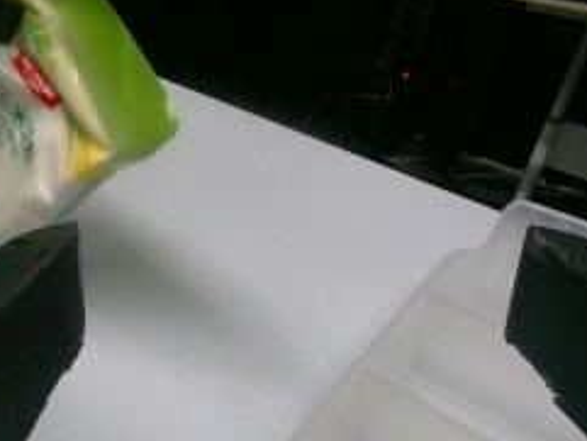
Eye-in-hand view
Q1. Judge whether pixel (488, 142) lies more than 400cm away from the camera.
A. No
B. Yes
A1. A. No

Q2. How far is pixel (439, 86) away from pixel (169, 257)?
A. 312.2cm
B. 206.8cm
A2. B. 206.8cm

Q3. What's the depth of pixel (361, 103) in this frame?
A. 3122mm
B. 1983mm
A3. B. 1983mm

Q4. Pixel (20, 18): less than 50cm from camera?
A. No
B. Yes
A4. B. Yes

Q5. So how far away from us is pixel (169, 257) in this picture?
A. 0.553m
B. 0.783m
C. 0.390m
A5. C. 0.390m

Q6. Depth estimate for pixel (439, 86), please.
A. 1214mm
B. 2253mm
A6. B. 2253mm

